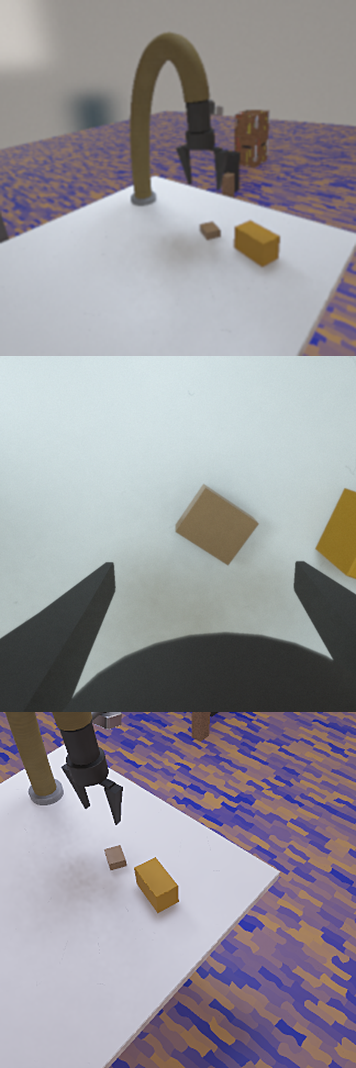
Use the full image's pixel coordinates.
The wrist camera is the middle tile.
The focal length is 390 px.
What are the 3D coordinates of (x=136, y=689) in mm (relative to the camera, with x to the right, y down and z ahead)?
(-6, 23, 58)

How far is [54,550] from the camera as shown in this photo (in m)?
0.319

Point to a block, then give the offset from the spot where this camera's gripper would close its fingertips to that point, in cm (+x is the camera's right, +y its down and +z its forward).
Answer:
[216, 524], offset (1.6, -2.6, 10.9)

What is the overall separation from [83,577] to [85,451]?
0.104 metres

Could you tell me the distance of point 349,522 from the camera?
0.917 feet

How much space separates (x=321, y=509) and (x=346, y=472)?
34 millimetres

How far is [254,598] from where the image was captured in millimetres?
331

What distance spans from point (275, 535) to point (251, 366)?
13.1 centimetres

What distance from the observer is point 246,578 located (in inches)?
12.86

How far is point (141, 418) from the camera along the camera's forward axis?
11.50 inches

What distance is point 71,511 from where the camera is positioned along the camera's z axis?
1.019ft

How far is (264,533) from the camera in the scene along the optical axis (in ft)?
1.038

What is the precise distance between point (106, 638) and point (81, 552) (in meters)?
0.082

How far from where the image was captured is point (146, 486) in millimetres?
306

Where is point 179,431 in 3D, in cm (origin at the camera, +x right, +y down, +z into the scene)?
(0.1, -7.8, 29.5)
